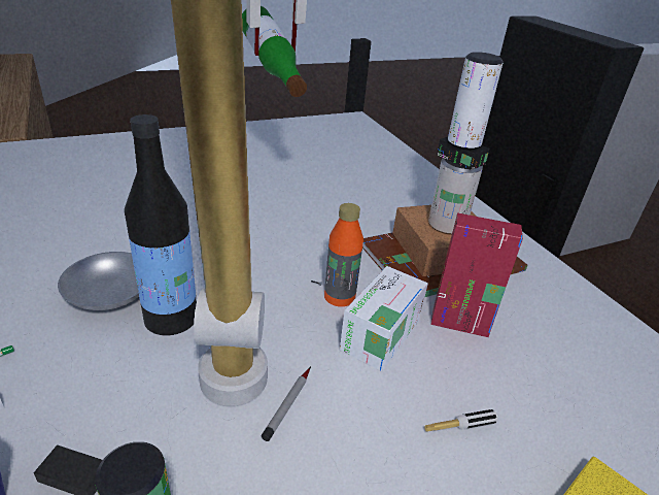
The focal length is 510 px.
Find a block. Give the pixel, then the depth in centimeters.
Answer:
[69,471], 51.9 centimeters

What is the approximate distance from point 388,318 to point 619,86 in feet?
5.918

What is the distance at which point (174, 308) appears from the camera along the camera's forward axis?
0.690 metres

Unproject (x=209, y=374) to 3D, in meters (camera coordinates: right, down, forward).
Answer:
(-0.146, 0.155, 0.616)

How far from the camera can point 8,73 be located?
5.864ft

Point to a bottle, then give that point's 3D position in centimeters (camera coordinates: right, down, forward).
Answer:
[159,236], at (-20.9, -1.3, 62.0)

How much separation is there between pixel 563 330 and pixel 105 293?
27.82 inches

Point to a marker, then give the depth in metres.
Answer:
[284, 406], 0.615 metres

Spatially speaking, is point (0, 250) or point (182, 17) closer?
point (182, 17)

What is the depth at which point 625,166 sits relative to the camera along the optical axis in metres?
2.341

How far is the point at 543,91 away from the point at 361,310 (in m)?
1.879

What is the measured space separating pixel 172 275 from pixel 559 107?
6.393 ft

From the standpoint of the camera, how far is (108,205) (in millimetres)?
984

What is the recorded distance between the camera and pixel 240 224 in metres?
0.484

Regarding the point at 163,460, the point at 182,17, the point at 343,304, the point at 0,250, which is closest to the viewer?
the point at 182,17

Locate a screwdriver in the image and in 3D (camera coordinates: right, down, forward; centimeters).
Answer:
[466,421], at (16.6, 21.0, 61.3)

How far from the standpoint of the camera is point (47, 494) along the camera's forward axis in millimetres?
518

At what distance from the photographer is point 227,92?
0.396m

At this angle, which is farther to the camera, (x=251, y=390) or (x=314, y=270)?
(x=314, y=270)

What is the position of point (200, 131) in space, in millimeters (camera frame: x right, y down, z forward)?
(-106, -95, 414)

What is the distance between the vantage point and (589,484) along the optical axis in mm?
542
